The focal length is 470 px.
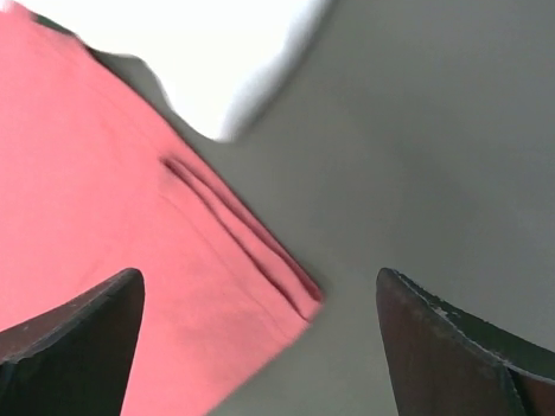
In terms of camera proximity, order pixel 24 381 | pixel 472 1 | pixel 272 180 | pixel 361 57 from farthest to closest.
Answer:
pixel 272 180
pixel 361 57
pixel 472 1
pixel 24 381

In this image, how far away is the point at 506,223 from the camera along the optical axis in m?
0.188

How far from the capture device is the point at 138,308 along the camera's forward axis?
140 mm

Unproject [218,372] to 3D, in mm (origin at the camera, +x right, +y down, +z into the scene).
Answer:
(-32, 90, 251)

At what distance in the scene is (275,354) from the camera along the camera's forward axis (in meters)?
0.237

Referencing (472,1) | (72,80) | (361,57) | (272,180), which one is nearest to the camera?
(472,1)

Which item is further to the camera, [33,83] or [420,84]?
[33,83]

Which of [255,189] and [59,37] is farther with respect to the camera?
[59,37]

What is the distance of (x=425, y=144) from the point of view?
0.201 metres

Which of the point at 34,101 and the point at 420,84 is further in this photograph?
the point at 34,101

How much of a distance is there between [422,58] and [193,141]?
124 mm

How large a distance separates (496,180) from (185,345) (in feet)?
0.593

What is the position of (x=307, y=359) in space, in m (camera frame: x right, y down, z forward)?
(0.015, 0.075, 0.230)

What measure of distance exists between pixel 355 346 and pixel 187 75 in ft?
0.481

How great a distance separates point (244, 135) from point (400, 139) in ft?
0.259

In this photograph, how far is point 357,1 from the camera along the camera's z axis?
211mm

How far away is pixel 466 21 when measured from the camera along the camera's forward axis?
19.2 cm

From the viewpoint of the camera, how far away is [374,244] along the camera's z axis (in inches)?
8.38

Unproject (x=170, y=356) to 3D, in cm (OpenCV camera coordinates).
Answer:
(-6.2, 8.6, 26.5)

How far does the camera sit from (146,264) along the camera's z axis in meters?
0.270

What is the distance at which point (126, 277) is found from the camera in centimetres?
13.3

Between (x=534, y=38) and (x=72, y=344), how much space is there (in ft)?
0.627
